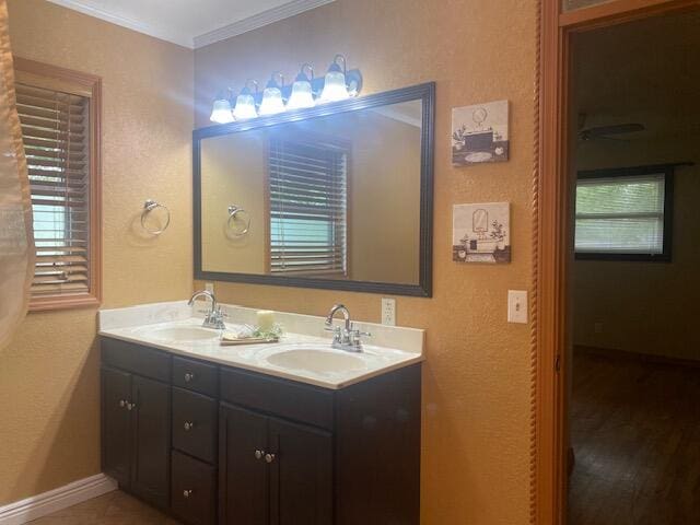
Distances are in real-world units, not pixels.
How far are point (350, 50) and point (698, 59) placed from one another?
232 centimetres

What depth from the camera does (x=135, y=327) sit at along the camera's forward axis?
9.35 feet

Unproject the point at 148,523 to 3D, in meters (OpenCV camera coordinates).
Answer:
(-0.96, 1.24, 2.49)

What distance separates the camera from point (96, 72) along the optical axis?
8.82 ft

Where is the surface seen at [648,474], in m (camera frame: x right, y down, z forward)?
(1.72, 1.22, 3.03)

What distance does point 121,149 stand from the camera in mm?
2795

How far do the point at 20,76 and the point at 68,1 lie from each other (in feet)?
1.51

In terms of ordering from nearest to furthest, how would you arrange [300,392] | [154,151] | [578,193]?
[300,392], [154,151], [578,193]

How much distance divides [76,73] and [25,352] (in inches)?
54.2

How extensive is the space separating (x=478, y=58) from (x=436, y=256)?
79cm

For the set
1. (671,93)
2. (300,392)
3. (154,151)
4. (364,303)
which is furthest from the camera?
(671,93)

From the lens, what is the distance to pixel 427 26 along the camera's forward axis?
85.1 inches

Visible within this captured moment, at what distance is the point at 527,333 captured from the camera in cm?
192

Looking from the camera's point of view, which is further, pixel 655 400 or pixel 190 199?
pixel 655 400

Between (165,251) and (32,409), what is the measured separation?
103 cm

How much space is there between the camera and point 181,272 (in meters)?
3.11

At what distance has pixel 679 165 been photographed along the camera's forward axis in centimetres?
527

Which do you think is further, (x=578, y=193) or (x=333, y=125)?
(x=578, y=193)

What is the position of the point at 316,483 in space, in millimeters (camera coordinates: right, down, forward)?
(-114, 759, 1796)

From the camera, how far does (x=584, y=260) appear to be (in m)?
6.03

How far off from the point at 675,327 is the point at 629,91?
2.77 metres

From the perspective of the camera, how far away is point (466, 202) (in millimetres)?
2061

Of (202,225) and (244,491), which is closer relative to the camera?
(244,491)
